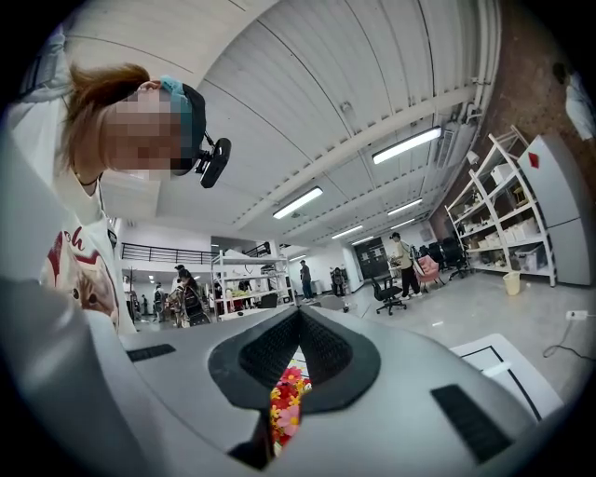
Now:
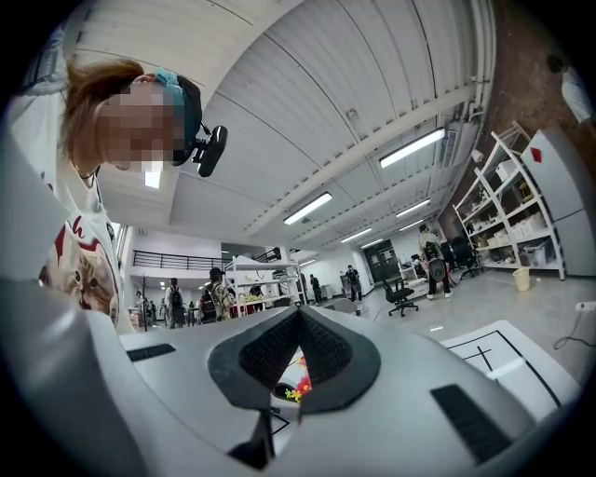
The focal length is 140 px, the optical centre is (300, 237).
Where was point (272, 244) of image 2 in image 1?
[262, 238]
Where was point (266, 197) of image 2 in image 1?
[256, 190]
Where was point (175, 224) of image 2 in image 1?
[163, 216]
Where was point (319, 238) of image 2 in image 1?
[310, 234]
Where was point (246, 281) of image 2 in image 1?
[233, 276]
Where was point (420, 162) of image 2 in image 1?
[414, 161]
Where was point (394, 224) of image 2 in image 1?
[385, 223]
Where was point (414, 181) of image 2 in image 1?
[407, 179]
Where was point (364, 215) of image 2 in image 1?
[355, 212]
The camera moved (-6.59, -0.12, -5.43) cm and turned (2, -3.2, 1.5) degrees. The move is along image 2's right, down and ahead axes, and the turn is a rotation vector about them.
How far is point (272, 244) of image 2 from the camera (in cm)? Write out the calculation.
In image 1: (262, 238)
Lens distortion: small
With the camera's turn undone = (262, 238) rotated by (-2, 3.2, -1.5) degrees = (270, 244)
Shift in x = 270 - 272 = -2 px, too small to triangulate
Depth by eye ≈ 470.7 cm
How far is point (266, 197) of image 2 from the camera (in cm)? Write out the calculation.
In image 1: (256, 190)
Lens distortion: small
With the camera's turn undone = (256, 190) rotated by (-2, 3.2, -1.5) degrees = (264, 197)
Shift in x = 264 - 266 = -2 px, too small to triangulate
Depth by eye ≈ 281.3 cm
